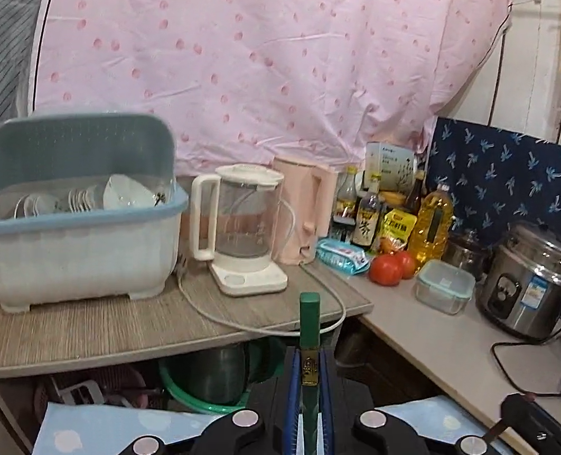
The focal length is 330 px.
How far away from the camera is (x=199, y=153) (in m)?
0.756

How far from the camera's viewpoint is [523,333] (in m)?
0.603

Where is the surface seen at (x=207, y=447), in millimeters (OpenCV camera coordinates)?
(-17, 48, 59)

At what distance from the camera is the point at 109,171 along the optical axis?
2.029 feet

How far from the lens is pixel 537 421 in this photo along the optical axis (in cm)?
10.7

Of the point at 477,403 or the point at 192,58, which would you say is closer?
the point at 477,403

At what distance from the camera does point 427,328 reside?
634 mm

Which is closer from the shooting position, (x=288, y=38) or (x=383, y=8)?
(x=288, y=38)

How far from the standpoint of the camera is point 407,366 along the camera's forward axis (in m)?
0.675

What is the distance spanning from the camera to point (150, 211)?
0.467 m

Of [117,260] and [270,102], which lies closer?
[117,260]

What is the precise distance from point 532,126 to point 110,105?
4.157 feet

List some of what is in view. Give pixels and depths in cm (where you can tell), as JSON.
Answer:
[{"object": "cluttered kitchen counter", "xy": [435, 329], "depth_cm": 63.4}, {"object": "dark green chopstick", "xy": [309, 329]}, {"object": "clear electric kettle", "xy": [240, 240]}, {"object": "lidded clear box", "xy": [444, 286]}, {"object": "pink jug", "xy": [302, 213], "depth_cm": 72.9}, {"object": "oil bottle", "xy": [435, 223], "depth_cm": 84.6}]

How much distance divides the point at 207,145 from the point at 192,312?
410 millimetres

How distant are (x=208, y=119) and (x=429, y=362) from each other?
712mm

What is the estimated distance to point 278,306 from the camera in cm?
59.1

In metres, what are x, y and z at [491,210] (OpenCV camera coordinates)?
(0.722, -0.082, 0.958)

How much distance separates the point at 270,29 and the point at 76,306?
0.740 m
